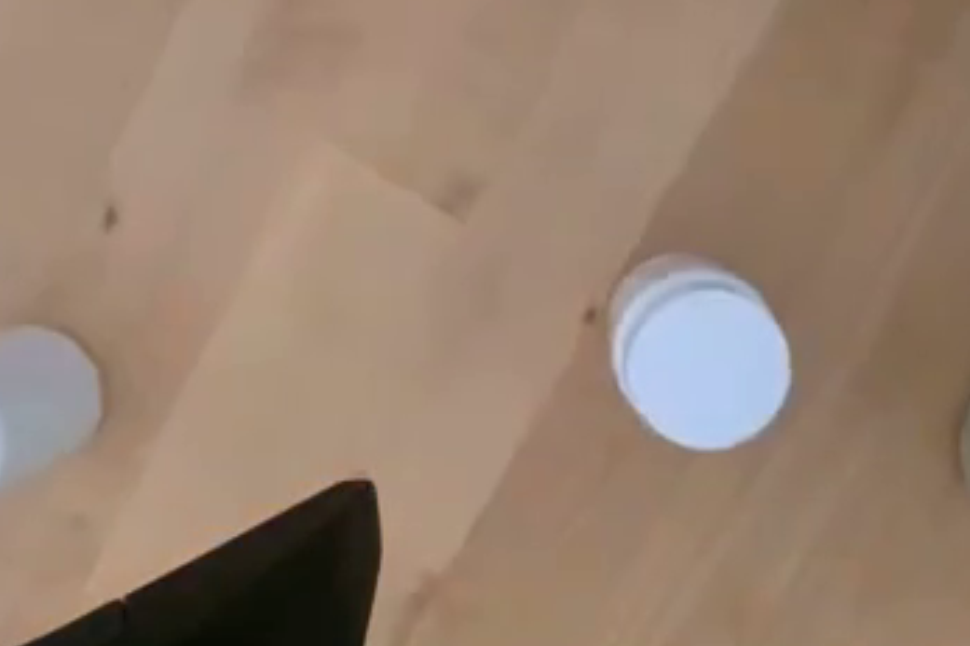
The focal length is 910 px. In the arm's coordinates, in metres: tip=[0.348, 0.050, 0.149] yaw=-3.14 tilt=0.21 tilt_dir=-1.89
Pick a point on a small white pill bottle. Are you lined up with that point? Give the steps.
Small white pill bottle: pixel (700, 356)
Spot straight below the gripper: (630, 376)
Error right in the picture: about 0.014 m
Error up in the picture: about 0.004 m
Picture right, in the arm's axes = (cos(yaw), sin(yaw)) = (cos(-3.14), sin(-3.14)) = (-1.000, -0.002)
Picture up, in the arm's axes = (-sin(yaw), cos(yaw)) = (0.002, -1.000)
Move = error right * picture right + error up * picture up = 0.014 * (-1.000, -0.002) + 0.004 * (0.002, -1.000) = (-0.014, -0.004) m
Goal = tip + move = (0.348, 0.050) + (-0.014, -0.004) = (0.334, 0.046) m
Length of the move = sqrt((-0.014)^2 + (-0.004)^2) = 0.015 m
Lined up (within 0.02 m)? 0.015 < 0.02, so yes
